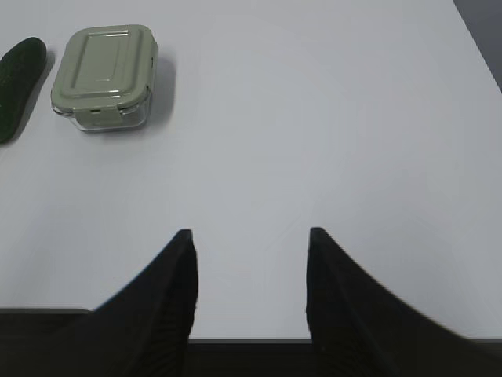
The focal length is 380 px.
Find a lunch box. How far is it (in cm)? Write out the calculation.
Location: (104, 75)
Edge pixels: (57, 72), (154, 82)
Size in pixels = sqrt((154 - 57)**2 + (82 - 72)**2) = 98 px
Physical size ~ 10.3 cm
Depth = focal length * physical size / size in pixels = 380 * 10.3 / 98 = 39.9 cm
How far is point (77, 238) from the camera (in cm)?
37.4
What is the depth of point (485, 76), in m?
0.483
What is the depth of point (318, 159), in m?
0.418
